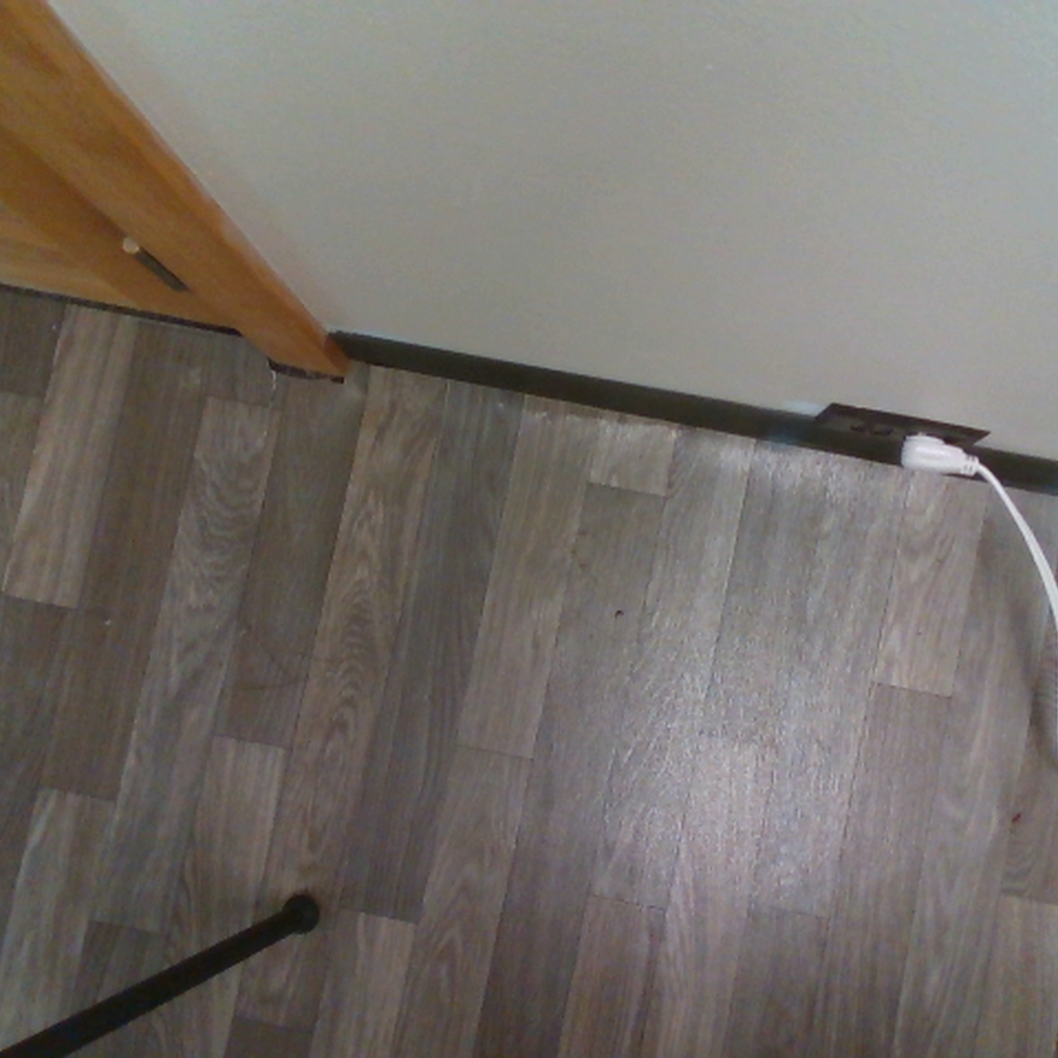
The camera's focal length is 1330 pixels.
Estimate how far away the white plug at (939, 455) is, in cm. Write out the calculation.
Physical size ≈ 7.3 cm
Endpoints: (901, 450), (978, 460)
Apparent size = √((978 − 901)² + (460 − 450)²) = 78 px
Depth = focal length × physical size / apparent size = 1330 × 7.3 / 78 = 124.5 cm
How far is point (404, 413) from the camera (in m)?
1.31
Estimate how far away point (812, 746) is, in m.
1.29
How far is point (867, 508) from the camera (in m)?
1.30
